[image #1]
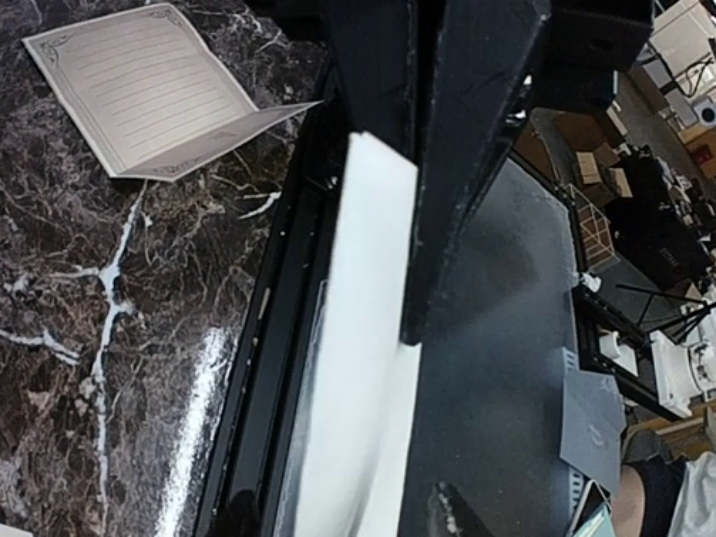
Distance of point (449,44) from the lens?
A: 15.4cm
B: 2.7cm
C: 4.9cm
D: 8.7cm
D
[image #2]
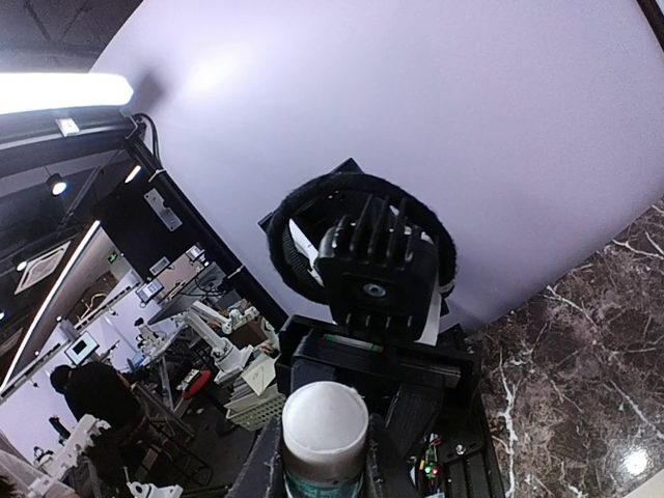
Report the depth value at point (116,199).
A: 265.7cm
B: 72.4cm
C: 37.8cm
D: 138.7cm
B
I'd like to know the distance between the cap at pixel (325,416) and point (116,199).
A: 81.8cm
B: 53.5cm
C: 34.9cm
A
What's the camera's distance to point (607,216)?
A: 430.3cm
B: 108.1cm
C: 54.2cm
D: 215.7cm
C
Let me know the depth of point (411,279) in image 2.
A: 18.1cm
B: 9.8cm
B
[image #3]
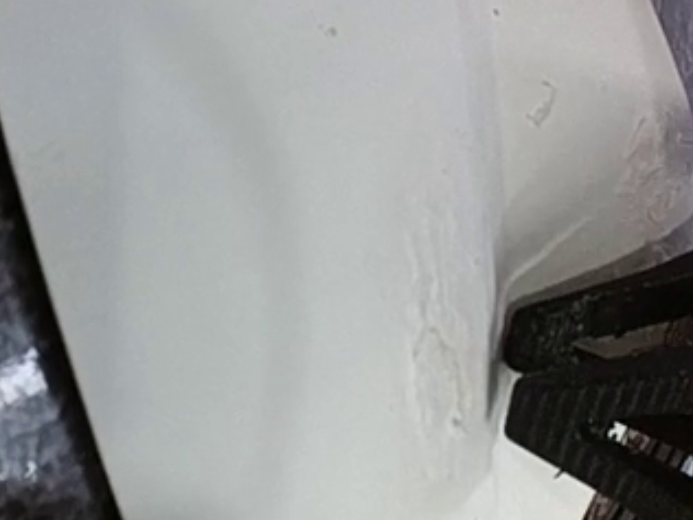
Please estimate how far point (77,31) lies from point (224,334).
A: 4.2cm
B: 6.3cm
A
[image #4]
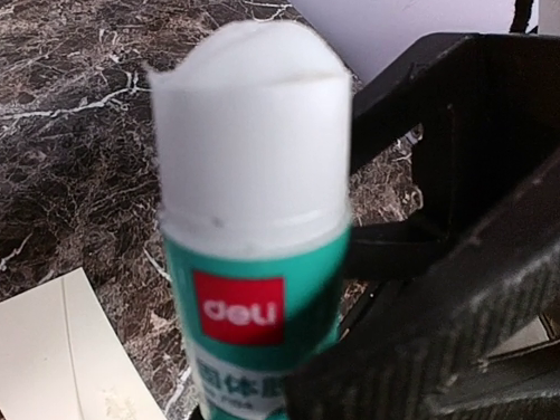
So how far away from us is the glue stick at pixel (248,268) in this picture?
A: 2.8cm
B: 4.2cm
B
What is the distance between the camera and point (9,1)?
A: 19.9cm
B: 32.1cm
B
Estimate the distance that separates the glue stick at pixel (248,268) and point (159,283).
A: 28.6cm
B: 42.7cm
A
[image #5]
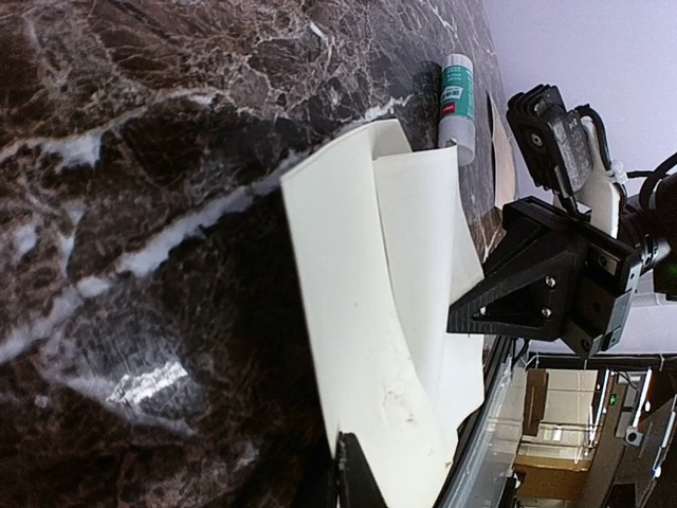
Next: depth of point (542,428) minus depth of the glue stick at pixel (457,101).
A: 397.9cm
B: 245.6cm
A
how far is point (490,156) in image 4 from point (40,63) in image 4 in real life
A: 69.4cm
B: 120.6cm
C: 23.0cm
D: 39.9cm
D
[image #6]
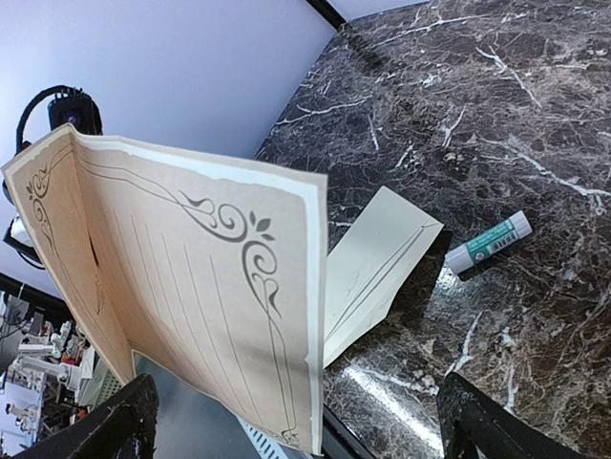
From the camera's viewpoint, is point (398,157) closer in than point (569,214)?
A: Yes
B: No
B
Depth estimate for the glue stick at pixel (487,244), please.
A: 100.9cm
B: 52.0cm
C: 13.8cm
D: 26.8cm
D
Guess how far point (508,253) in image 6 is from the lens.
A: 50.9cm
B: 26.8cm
B
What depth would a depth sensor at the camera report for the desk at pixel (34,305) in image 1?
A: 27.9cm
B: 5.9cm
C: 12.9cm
A
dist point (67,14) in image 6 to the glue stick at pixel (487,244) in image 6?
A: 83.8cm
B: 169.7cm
A
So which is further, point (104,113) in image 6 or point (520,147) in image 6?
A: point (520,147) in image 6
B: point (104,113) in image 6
B
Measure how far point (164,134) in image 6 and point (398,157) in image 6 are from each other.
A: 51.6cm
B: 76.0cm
A
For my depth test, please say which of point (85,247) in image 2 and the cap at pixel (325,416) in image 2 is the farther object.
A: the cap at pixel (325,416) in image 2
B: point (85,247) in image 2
B
